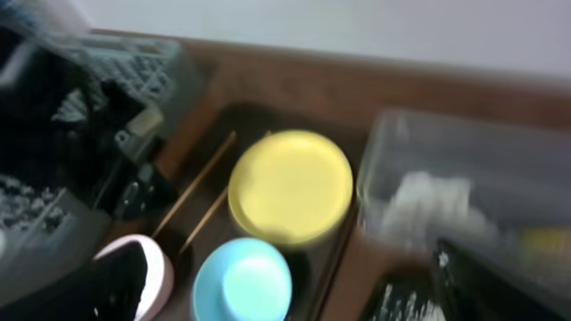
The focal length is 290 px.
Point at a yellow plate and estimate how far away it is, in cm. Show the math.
Pixel: (290, 192)
Opposite edges: (229, 187), (351, 187)
Apparent size = 351 - 229 = 122 px
Physical size ≈ 18.4 cm
Depth = focal length * physical size / apparent size = 290 * 18.4 / 122 = 43.7 cm
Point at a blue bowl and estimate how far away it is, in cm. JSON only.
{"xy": [243, 282], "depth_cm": 38.0}
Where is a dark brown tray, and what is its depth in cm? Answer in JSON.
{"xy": [248, 119], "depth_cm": 53.4}
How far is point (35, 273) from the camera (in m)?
0.391
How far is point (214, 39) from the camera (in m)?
0.698
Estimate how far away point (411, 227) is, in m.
0.348
